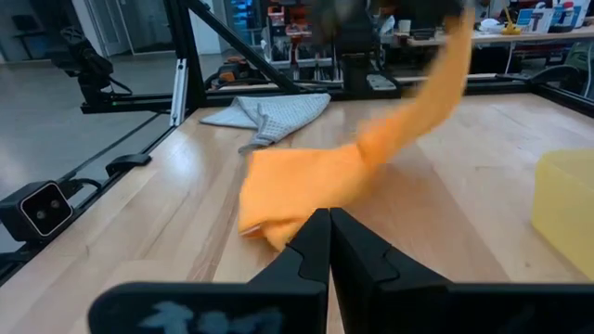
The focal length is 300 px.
Input: How far is it from pixel (453, 26) over to pixel (505, 141)? Report lengths in inches. Reply in plain English.
Output: It comes to 10.8 in.
Input: Please estimate how far pixel (70, 237) lies from pixel (393, 169). Report lengths in inches. Reply in plain English.
Output: Best guess: 14.8 in.
Input: What distance separates pixel (453, 26) from the camera? Report lengths in inches. Reply in plain English.
Output: I'd estimate 9.6 in.
Input: Distance of pixel (416, 301) from the lens? Report lengths in inches. Reply in plain English.
Output: The depth is 1.7 in.
Input: Report the point-to-point distance between pixel (510, 175) and pixel (416, 301). Report lengths in inches. Reply in plain English.
Output: It comes to 15.6 in.
Input: Is pixel (505, 141) further away from the camera than pixel (510, 175)? Yes or no?
Output: Yes.
Input: I need to know if pixel (393, 169) is closer than 30 in to the camera. Yes or no?
Output: Yes.
